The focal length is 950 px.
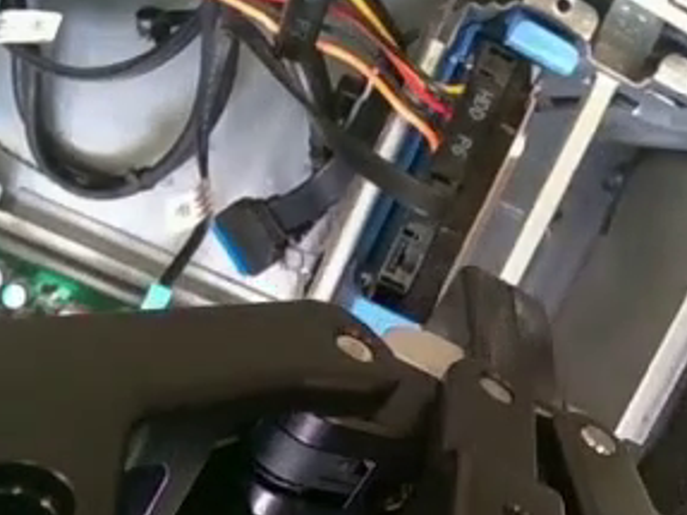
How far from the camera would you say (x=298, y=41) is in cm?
22.3

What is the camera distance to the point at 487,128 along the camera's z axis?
0.744 ft

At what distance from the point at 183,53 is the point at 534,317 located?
9.94 inches

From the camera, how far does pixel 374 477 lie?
0.362 feet

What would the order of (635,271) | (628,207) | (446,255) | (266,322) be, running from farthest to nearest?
(628,207), (635,271), (446,255), (266,322)

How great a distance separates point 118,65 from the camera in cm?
34.5

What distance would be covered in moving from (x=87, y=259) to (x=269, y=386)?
0.957ft

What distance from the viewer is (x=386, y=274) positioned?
9.05 inches

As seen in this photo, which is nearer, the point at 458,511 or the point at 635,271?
the point at 458,511

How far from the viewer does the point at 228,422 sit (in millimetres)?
99

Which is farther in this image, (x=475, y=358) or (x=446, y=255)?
(x=446, y=255)

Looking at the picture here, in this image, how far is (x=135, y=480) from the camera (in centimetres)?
9.3

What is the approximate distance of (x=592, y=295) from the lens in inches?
13.62

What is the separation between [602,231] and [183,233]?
16.3 centimetres

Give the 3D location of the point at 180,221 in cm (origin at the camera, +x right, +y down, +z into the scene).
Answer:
(-6.2, -1.3, 38.0)

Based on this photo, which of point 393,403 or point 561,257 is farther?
point 561,257

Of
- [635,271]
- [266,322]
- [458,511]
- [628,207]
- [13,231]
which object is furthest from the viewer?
[13,231]

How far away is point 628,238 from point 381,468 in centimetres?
24.1

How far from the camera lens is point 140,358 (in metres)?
0.09

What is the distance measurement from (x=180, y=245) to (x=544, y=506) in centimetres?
30.1

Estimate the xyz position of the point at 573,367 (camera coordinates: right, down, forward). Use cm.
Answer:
(8.4, 4.0, 33.6)

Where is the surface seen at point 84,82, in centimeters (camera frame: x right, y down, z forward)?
(-9.4, -6.3, 37.1)
